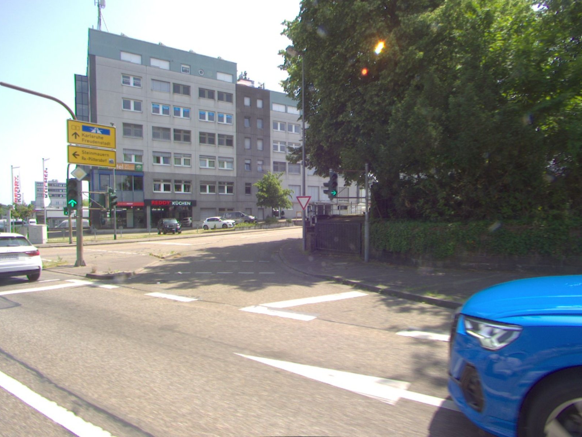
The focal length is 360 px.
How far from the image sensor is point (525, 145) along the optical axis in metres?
8.76

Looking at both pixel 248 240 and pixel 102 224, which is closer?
pixel 248 240

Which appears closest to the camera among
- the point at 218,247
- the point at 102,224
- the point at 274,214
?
the point at 218,247

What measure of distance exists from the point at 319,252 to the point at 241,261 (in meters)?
3.66

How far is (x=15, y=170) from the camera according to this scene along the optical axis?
3621cm

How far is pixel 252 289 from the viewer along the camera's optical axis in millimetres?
8786

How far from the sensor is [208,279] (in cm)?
1064

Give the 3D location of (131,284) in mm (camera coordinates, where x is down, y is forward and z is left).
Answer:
(1725, 9746, 4302)

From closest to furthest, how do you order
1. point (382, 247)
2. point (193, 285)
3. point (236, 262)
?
point (193, 285)
point (382, 247)
point (236, 262)

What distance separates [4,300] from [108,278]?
337 centimetres

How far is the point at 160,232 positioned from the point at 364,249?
30.4 meters

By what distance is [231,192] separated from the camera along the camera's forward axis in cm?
5176

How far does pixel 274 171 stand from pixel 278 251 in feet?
116

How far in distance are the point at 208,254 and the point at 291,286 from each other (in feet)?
35.2

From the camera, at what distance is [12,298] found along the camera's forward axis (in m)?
7.84

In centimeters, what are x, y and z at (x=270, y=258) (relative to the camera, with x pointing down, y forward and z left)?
(186, 1743, 98)

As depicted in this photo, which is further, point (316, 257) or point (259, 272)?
point (316, 257)

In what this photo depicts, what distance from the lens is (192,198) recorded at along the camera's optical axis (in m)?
48.7

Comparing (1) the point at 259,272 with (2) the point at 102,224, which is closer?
(1) the point at 259,272

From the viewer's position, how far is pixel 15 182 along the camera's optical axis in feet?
119

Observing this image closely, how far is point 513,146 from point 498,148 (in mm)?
541

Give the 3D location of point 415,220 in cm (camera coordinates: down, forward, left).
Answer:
(8, 1269, -447)

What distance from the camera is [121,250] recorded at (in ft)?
73.2
